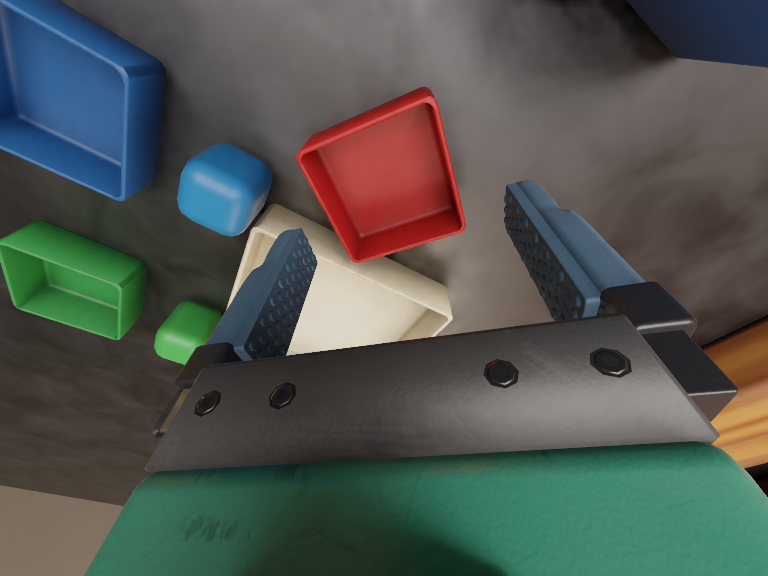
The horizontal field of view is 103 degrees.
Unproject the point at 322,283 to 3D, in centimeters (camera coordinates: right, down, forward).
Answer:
(-4.7, -0.3, 23.2)

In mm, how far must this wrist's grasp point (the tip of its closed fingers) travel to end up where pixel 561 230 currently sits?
57

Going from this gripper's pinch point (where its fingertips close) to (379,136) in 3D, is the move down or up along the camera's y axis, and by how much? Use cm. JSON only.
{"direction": "up", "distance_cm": 5.8}

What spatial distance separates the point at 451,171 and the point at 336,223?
2.63 inches

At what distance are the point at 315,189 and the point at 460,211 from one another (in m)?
0.076

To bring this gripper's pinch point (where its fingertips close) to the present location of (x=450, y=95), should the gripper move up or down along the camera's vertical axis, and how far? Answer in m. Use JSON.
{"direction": "up", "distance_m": 0.073}

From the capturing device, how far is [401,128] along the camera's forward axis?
0.524ft

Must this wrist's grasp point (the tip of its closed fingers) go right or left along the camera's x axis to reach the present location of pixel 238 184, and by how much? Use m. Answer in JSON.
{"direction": "left", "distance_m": 0.077}

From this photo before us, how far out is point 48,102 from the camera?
158mm

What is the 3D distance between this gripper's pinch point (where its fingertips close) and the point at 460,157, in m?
0.081

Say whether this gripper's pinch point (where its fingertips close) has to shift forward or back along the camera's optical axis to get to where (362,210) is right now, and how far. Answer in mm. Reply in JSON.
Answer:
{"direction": "forward", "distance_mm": 73}

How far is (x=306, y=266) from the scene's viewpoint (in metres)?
0.119

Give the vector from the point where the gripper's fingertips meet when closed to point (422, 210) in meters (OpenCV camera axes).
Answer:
(0.017, -0.025, 0.071)

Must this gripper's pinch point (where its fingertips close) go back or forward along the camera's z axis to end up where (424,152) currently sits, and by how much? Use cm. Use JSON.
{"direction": "forward", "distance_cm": 4.9}

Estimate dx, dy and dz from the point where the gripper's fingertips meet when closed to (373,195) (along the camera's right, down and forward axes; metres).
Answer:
(-0.013, -0.033, 0.066)

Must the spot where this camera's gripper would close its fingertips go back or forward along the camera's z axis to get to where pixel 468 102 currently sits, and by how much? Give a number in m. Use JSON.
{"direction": "forward", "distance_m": 0.035}

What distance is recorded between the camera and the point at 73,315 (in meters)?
0.238

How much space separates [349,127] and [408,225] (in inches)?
2.78

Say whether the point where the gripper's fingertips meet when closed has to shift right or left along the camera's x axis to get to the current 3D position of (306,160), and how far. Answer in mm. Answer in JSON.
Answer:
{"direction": "left", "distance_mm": 46}

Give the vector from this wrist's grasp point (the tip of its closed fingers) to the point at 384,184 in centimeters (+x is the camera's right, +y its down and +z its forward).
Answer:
(-0.7, -3.8, 6.1)
